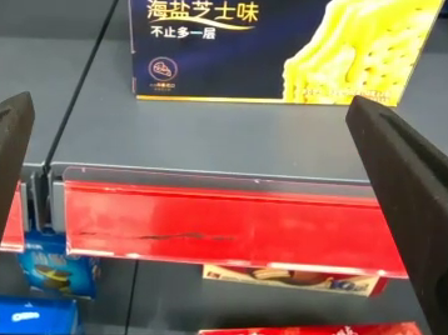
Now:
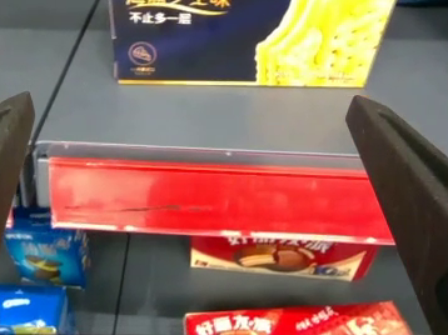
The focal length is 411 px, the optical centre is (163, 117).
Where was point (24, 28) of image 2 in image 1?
[38, 37]
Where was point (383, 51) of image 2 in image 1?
[419, 69]
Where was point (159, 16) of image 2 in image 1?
[182, 31]
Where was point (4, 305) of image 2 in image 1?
[13, 318]
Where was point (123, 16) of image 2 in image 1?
[143, 30]
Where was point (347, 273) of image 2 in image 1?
[364, 288]
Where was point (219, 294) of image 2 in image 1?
[232, 308]
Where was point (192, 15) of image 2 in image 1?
[216, 30]
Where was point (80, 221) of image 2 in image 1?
[96, 248]
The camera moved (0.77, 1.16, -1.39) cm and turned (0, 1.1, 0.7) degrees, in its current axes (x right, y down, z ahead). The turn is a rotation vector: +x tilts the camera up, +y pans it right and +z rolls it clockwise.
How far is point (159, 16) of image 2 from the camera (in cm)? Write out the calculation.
Same point in image 1: (182, 31)
Lens distortion: small
Corrected for the turn = (182, 31) rotated by (0, -1.1, -0.7) degrees = (173, 31)
Disparity in y = 31 - 16 = 15 px
Pixels from centre = 31 - 117 = -86 px
Depth = (focal length · move down - pixels from centre · move ahead) / disparity = (411 · 1.16 - (-86) · (-1.39)) / 15 = (476.76 - 119.54) / 15 = 357.22 / 15 = 23.8 cm
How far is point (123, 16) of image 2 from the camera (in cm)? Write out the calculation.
Same point in image 1: (143, 30)
Lens distortion: small
Corrected for the turn = (143, 30) rotated by (0, -1.1, -0.7) degrees = (134, 30)
Disparity in y = 30 - 16 = 14 px
Pixels from centre = 30 - 117 = -87 px
Depth = (focal length · move down - pixels from centre · move ahead) / disparity = (411 · 1.16 - (-87) · (-1.39)) / 14 = (476.76 - 120.93) / 14 = 355.83 / 14 = 25.4 cm
